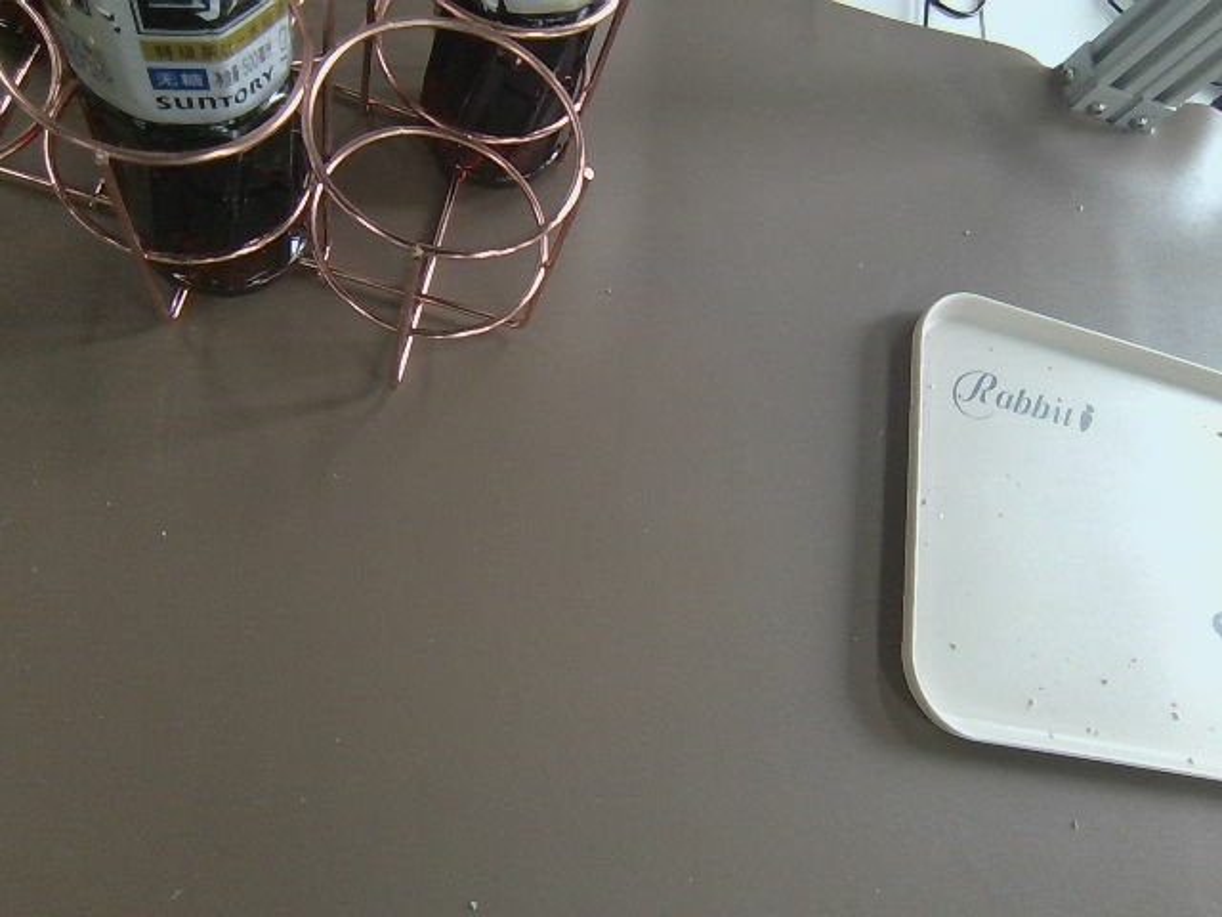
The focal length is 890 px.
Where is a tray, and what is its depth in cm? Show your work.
Location: (1062, 602)
Edges: (1061, 752), (1074, 326)
Span in the image = √((1074 − 1061)² + (752 − 326)²) = 426 px
Real span ≈ 22.0 cm
Distance = focal length × real span ÷ span in the image = 890 × 22.0 ÷ 426 = 46.0 cm
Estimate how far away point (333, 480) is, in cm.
35.0
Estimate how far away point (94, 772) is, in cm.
30.0
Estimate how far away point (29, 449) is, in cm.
32.1
